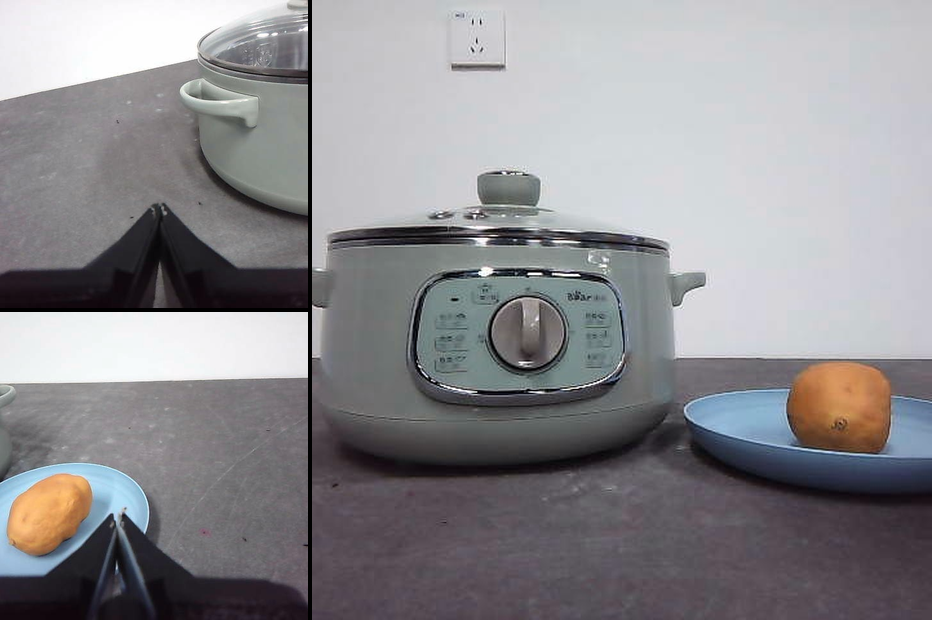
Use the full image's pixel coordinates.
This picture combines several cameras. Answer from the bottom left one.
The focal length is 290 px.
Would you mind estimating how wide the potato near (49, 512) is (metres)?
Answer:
roughly 0.062 m
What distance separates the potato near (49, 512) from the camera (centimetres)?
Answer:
roughly 26.3 cm
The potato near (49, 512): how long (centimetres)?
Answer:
roughly 9.4 cm
